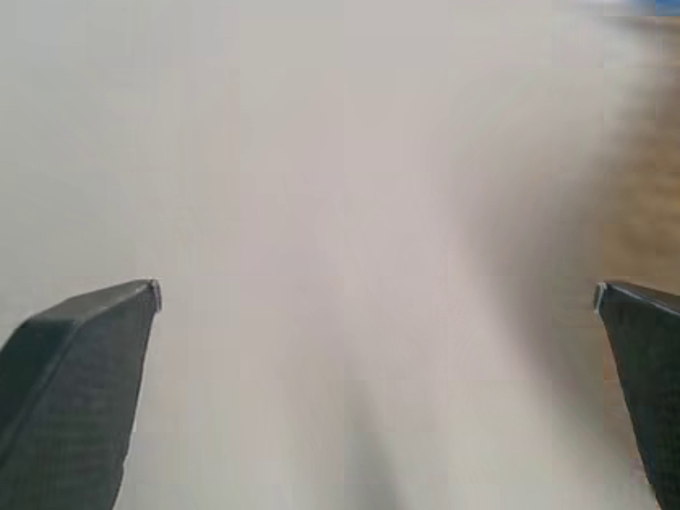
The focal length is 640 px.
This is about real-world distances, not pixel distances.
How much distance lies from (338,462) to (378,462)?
0.011m

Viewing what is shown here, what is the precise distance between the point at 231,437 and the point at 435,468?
55 mm

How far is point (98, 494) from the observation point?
0.076m

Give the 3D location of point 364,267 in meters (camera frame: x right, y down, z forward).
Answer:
(0.008, 0.004, 0.217)

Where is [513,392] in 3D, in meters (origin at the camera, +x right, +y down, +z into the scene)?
(0.051, 0.040, 0.188)

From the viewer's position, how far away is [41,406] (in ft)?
0.204

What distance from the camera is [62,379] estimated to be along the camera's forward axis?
0.066 metres

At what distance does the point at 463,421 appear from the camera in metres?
0.181

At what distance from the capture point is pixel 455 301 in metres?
0.210

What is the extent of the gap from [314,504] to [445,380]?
5.4cm

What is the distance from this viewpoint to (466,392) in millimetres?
187

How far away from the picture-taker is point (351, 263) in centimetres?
21.8

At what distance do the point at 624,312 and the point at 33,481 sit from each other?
0.080 metres

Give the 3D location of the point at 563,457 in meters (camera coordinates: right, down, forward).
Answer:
(0.061, 0.055, 0.174)

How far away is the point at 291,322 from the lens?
7.83 inches

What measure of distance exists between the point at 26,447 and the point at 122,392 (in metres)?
0.025

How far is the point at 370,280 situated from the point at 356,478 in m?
0.068

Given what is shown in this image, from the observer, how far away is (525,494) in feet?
0.546
